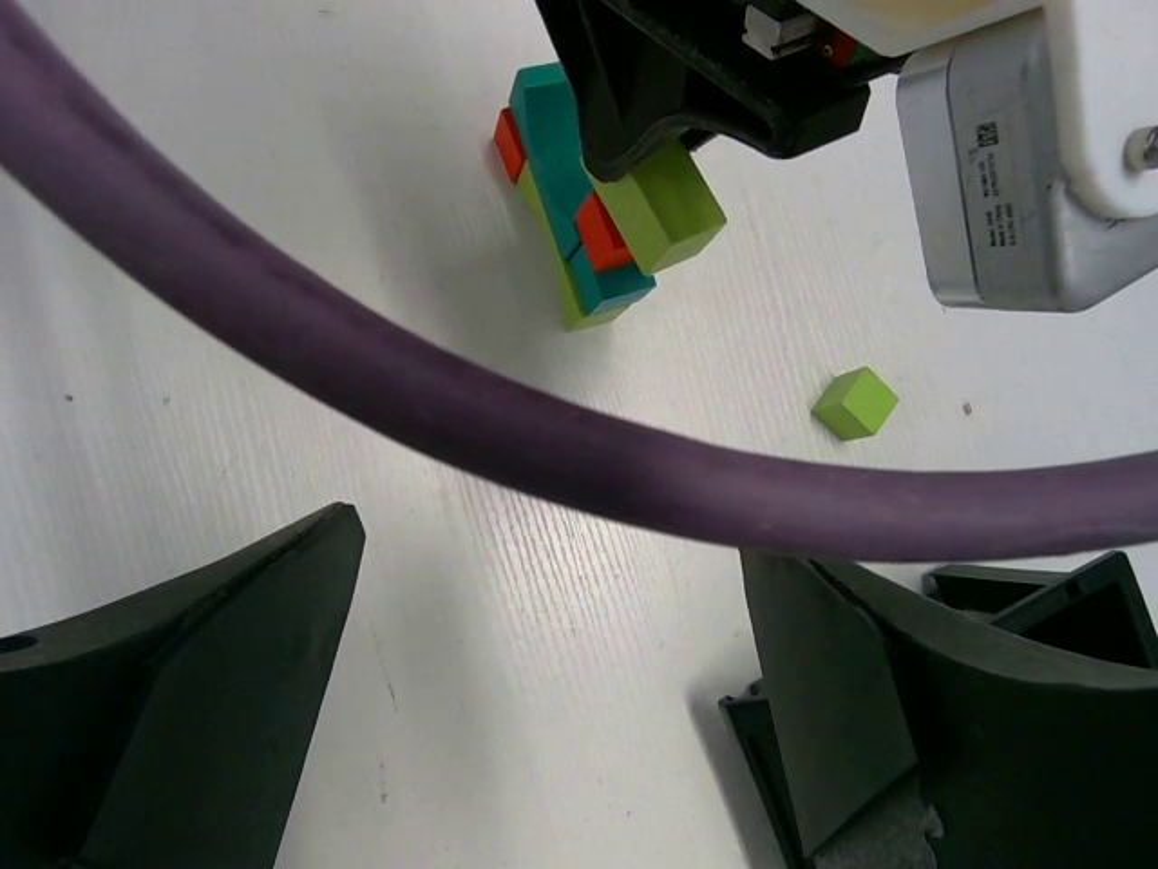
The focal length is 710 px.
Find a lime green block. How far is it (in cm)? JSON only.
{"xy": [664, 212], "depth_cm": 23.2}
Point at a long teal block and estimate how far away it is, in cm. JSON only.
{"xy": [605, 290], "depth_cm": 28.8}
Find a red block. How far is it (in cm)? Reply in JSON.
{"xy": [605, 245], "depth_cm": 26.9}
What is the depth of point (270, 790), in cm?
10.9
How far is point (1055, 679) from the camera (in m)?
0.06
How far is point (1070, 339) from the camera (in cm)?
40.5
